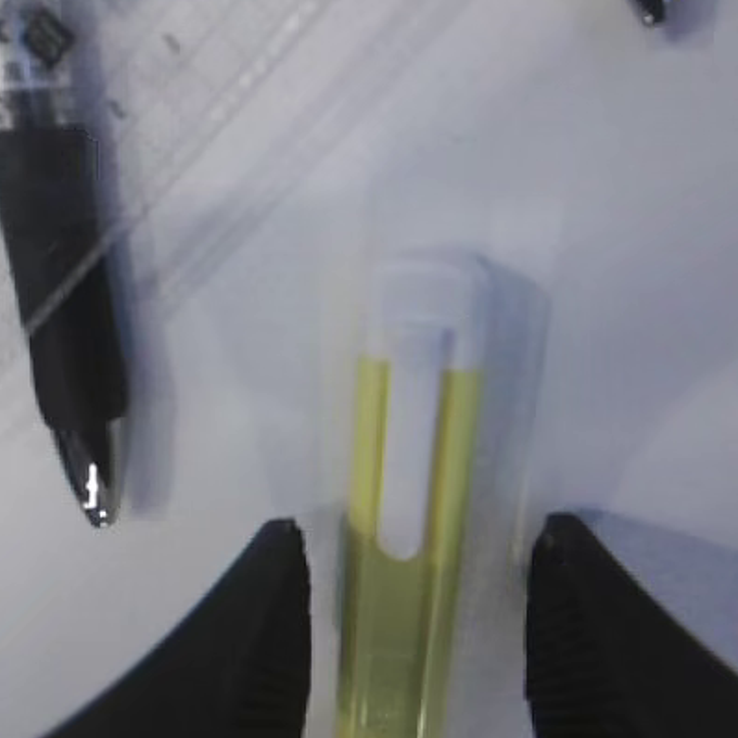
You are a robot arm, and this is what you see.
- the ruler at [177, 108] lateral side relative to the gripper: left
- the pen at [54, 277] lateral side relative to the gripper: left
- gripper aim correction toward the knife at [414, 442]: right: 0.0 cm, then up: 1.8 cm
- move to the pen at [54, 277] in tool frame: left: 4.4 cm, then up: 3.4 cm, then forward: 0.9 cm
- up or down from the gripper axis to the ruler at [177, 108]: up
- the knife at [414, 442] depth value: 11.0 cm
